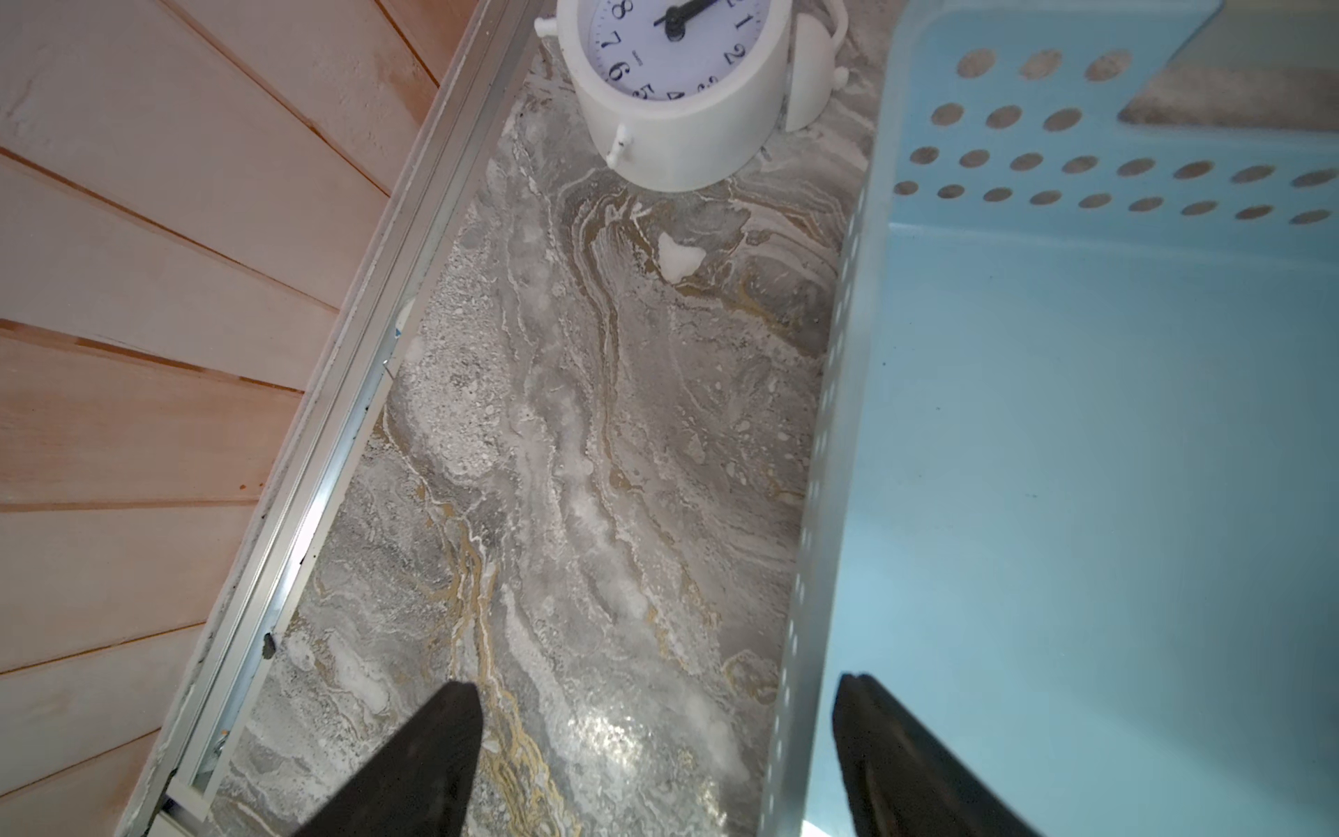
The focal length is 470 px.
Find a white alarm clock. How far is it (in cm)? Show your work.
Location: (676, 71)
Edges: (577, 95), (828, 95)
Apparent size = 828 - 577 = 251 px
Physical size: about 10.0 cm
Depth = focal length * physical size / apparent size = 470 * 10.0 / 251 = 18.7 cm
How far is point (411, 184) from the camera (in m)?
0.27
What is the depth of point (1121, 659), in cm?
16.0
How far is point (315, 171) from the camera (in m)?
0.23
